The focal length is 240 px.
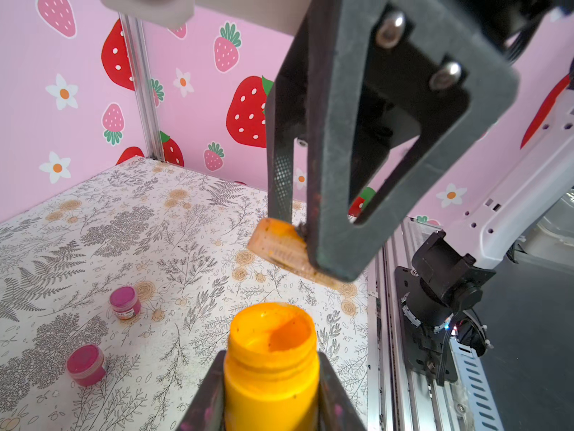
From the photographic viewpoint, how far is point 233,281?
1.368ft

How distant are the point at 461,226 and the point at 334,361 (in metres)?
0.247

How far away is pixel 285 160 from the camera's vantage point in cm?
11.9

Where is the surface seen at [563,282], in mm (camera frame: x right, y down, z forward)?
(600, 136, 532)

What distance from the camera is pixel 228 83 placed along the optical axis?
0.594 meters

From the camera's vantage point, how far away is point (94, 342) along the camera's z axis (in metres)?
0.311

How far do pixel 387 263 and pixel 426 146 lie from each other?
18.95 inches

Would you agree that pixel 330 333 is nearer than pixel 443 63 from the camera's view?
No

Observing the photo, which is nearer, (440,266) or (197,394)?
(197,394)

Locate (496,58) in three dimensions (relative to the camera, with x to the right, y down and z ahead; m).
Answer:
(0.056, -0.039, 0.068)

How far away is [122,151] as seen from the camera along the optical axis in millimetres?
664

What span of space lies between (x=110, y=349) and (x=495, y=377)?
1.782 ft

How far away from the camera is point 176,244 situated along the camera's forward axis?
0.464 metres

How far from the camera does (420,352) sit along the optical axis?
360 millimetres

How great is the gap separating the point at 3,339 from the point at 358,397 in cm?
46.8

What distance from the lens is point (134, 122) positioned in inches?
26.61

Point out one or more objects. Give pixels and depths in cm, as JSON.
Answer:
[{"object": "orange paint jar", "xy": [271, 361], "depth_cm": 6.4}, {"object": "metal rail", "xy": [392, 299], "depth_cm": 43.6}, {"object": "lid", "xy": [281, 248], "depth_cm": 7.6}]

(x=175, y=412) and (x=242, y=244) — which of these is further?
(x=242, y=244)
